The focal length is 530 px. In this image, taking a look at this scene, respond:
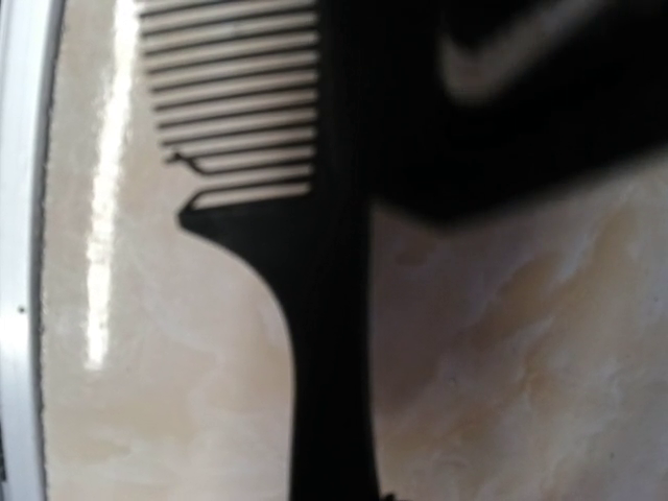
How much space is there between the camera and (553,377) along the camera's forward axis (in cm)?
13.1

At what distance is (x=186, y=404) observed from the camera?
0.403 feet

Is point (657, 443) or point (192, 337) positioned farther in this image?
point (657, 443)

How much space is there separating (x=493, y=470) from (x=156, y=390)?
9.4cm

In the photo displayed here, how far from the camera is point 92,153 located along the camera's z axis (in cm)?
10.1

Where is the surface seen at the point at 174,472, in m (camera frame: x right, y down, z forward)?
(-0.040, 0.057, 0.129)

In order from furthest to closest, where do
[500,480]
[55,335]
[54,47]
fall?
[500,480], [55,335], [54,47]

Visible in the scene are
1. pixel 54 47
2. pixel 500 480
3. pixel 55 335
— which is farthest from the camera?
pixel 500 480

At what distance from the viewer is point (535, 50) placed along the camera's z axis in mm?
104

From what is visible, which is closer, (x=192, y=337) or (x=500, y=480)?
(x=192, y=337)

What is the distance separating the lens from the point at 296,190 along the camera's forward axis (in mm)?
108

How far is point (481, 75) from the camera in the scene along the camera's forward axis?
0.105 m

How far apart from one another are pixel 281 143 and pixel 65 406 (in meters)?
0.083

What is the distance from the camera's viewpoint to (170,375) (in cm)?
12.0

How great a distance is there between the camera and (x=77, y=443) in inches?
4.88

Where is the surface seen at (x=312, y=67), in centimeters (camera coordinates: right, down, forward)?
(-0.3, -3.6, 10.0)

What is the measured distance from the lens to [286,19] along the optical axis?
0.097 metres

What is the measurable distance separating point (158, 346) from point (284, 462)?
45mm

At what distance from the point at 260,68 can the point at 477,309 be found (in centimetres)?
7.2

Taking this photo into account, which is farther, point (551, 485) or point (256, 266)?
point (551, 485)

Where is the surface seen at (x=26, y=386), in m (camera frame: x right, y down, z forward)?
(-0.073, 0.033, 0.117)

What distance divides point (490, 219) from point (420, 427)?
0.056 metres

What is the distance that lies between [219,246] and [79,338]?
0.132 ft
